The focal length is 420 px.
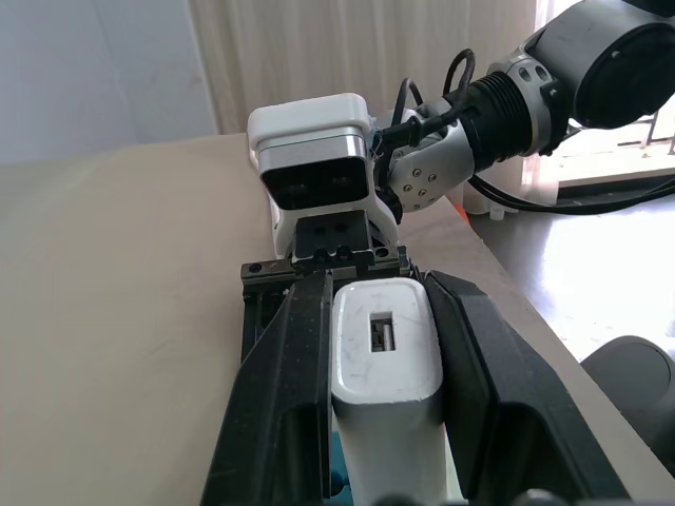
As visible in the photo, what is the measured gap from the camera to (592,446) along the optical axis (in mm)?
56

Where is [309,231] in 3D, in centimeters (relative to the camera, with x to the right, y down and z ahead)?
(-1.3, -1.1, 20.1)

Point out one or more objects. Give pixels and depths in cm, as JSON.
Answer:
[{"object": "white charger", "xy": [384, 343], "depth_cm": 8.2}]

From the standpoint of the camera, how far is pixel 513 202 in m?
0.335

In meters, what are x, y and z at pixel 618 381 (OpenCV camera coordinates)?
(0.232, 0.105, 0.337)

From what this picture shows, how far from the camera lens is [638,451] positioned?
163 mm

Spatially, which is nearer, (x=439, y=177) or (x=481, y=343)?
(x=481, y=343)

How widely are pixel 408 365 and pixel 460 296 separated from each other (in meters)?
0.017

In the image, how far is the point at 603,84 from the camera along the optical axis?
0.810ft

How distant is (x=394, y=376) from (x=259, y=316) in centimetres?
13.9

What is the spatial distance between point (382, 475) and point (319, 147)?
11.7cm

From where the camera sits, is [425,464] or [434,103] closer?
[425,464]

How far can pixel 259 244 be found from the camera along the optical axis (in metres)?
0.341

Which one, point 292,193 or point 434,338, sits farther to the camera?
point 292,193

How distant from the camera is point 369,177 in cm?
18.0

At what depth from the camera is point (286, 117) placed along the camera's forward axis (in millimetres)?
163

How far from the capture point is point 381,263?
20.2 cm

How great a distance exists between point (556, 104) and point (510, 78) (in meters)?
0.033
